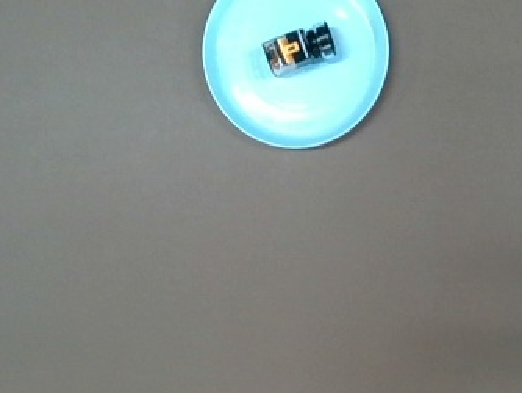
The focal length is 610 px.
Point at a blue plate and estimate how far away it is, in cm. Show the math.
Location: (310, 107)
Endpoints: (203, 51), (388, 51)
Apparent size = 388 - 203 = 185 px
True size ~ 18.4 cm
Distance = focal length * true size / apparent size = 610 * 18.4 / 185 = 60.7 cm
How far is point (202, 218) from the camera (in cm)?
64.5
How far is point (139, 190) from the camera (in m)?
0.65
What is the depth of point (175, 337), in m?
0.67
